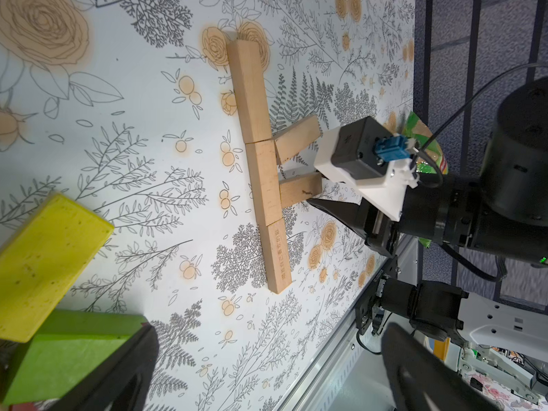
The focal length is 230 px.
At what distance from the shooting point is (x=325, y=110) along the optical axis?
0.299 m

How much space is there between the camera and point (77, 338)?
11.4 cm

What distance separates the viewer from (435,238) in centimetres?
20.7

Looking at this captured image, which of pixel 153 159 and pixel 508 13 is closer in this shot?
pixel 153 159

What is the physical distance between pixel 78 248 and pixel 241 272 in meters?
0.140

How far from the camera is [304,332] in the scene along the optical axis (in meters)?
0.319

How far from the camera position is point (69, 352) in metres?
0.111

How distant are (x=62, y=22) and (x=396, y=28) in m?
0.512

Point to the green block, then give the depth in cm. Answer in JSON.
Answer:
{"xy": [76, 352], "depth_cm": 11.4}

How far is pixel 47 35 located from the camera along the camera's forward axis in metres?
0.114

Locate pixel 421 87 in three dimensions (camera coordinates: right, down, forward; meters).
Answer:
(0.372, -0.280, 0.594)

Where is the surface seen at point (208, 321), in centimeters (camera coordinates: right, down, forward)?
(-5.9, 9.6, 20.3)

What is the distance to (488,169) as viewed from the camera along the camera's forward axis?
0.165m

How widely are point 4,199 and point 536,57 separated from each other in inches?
30.65

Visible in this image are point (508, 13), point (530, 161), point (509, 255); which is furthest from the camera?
point (508, 13)

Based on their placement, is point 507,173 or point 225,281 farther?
point 225,281

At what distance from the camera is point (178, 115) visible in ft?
0.547

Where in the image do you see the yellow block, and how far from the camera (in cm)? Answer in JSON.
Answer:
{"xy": [26, 266], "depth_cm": 9.7}

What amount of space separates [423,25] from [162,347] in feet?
2.520
